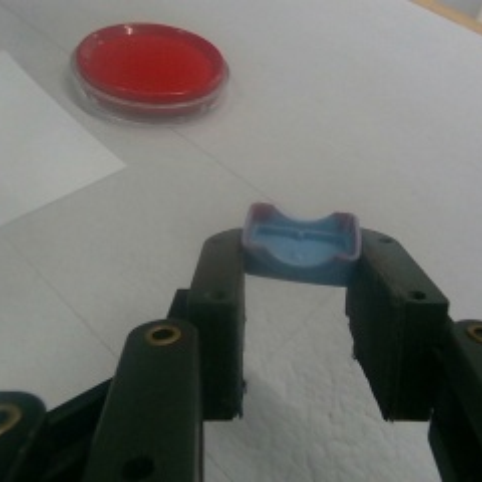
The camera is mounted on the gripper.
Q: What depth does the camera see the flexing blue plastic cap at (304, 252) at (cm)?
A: About 8.4 cm.
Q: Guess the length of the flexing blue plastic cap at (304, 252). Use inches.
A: About 0.9 in.
